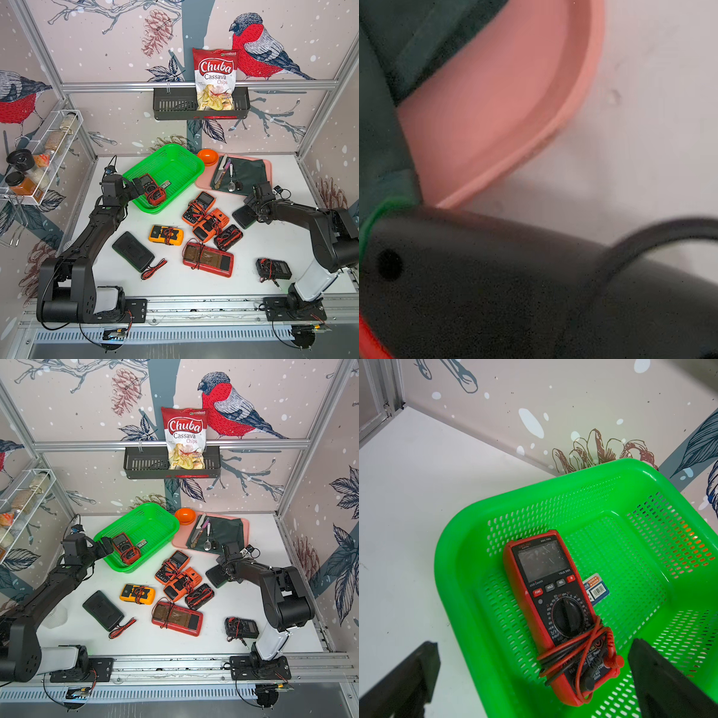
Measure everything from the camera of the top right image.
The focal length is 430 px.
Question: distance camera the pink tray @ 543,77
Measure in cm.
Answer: 11.2 centimetres.

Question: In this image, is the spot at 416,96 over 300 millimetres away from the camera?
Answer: No.

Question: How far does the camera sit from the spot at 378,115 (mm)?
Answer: 105 millimetres.

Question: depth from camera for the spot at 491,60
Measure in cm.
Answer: 11.4 centimetres.

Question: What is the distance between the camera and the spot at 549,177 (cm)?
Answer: 11.1 centimetres.

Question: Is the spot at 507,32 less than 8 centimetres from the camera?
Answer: No.

